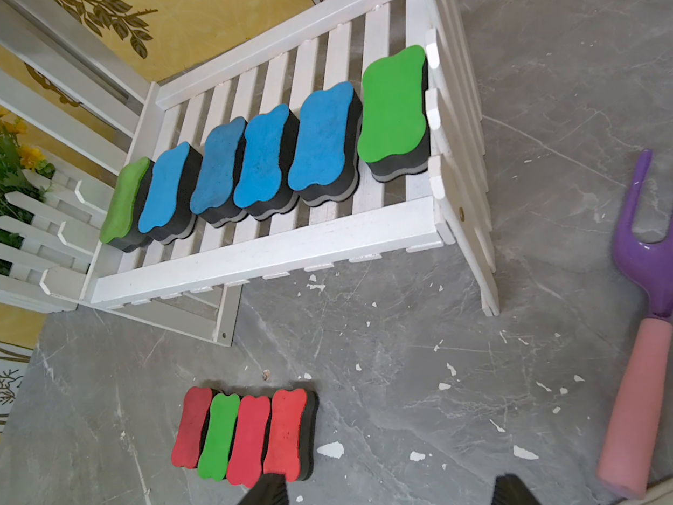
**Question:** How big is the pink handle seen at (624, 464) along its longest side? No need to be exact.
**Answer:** 10 centimetres

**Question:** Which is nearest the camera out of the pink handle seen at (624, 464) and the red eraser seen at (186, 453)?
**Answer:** The pink handle

